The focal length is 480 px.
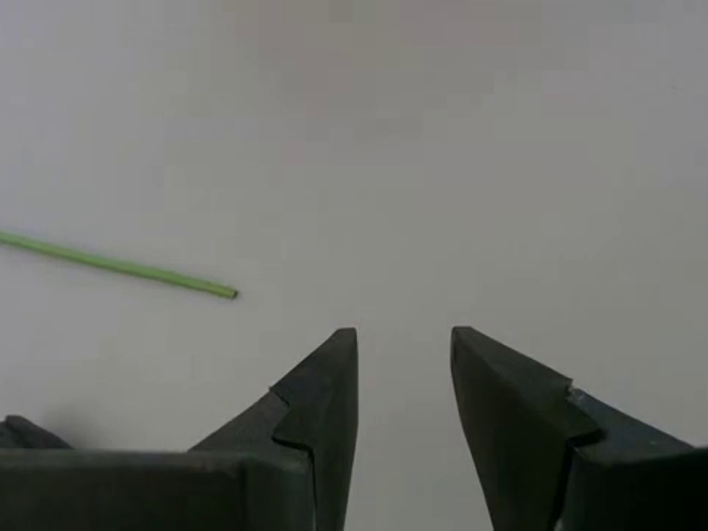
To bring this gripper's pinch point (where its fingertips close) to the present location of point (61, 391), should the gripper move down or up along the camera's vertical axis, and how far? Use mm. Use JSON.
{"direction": "down", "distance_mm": 36}

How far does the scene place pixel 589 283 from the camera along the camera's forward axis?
8.34 inches

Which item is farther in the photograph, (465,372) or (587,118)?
(587,118)

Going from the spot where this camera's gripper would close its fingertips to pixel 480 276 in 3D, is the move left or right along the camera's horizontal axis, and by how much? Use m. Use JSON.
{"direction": "right", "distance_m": 0.046}

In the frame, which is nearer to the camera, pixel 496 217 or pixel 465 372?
pixel 465 372

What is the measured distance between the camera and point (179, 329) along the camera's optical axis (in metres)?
0.218

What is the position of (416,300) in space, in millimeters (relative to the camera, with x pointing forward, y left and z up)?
(215, -28, -16)

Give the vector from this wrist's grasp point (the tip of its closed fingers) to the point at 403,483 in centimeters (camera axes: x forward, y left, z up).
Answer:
(8.1, -0.9, -6.7)

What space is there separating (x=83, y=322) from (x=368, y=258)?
5.36 inches

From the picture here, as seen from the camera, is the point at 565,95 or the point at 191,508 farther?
the point at 565,95

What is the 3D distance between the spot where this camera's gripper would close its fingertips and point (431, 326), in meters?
0.104

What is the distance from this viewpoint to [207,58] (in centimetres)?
26.8

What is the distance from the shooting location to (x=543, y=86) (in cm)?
24.7

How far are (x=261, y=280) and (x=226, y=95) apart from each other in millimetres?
109

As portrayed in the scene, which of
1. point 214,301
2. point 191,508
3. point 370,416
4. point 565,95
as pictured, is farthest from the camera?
point 565,95

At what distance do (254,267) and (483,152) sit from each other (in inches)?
4.92

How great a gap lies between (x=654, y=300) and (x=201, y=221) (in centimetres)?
21.2

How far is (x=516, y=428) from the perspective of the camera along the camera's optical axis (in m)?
0.071

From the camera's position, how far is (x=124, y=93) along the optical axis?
0.864 feet

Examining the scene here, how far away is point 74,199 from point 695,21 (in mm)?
339

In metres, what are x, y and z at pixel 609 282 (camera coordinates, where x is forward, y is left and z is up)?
(0.211, -0.114, -0.008)

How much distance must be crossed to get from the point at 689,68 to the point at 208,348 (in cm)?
27.7

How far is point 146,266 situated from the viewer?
230 mm

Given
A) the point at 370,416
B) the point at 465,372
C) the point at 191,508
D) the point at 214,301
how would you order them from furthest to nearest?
1. the point at 214,301
2. the point at 370,416
3. the point at 465,372
4. the point at 191,508

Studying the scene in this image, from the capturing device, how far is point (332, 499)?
0.076 metres

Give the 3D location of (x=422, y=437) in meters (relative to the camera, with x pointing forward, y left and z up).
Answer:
(0.196, -0.028, -0.071)

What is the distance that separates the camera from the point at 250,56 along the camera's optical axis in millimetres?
266
